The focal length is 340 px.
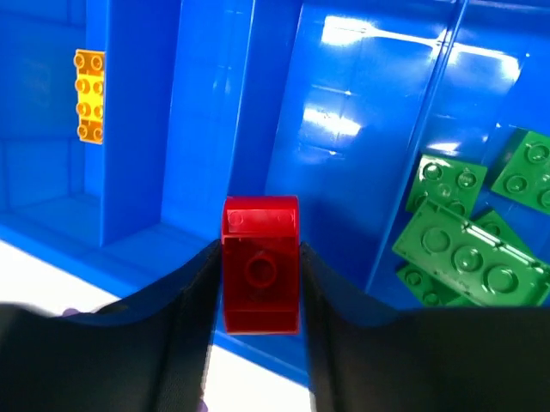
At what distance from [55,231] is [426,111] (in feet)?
0.787

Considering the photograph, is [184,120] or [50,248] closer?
[50,248]

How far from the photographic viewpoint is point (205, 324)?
10.7cm

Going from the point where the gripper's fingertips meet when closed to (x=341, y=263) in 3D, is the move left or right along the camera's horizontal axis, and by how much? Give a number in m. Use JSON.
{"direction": "right", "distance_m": 0.050}

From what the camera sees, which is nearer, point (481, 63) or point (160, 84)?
point (481, 63)

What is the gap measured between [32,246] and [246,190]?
141 millimetres

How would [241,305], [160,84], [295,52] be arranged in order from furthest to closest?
1. [160,84]
2. [295,52]
3. [241,305]

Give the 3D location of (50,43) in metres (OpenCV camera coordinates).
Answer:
(-0.154, -0.115, 0.228)

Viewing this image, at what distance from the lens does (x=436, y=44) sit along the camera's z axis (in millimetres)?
171

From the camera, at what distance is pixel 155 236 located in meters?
0.242

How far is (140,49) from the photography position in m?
0.196

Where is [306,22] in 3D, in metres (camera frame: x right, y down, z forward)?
(0.018, -0.108, 0.191)

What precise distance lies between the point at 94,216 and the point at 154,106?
3.82 inches

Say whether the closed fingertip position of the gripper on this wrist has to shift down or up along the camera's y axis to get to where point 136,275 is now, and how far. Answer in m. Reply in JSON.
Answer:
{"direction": "down", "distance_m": 0.021}

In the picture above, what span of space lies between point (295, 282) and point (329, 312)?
0.059m

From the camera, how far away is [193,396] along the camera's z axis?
3.63 inches

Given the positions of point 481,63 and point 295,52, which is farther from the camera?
point 295,52

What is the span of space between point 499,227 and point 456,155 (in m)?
0.043

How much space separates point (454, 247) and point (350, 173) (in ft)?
0.235

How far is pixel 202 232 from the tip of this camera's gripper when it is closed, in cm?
11.7

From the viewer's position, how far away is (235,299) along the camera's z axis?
137mm

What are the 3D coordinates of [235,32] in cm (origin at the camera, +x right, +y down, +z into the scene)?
(-2.4, -11.1, 20.7)

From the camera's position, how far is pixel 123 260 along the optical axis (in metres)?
0.206

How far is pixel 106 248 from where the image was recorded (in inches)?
8.45

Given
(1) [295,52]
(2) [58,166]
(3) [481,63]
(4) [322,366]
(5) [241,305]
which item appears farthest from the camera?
(2) [58,166]

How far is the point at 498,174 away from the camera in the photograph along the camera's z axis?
0.532 feet

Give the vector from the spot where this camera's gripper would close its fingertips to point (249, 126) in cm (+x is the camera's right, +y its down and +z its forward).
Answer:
(-0.7, -6.0, 2.3)
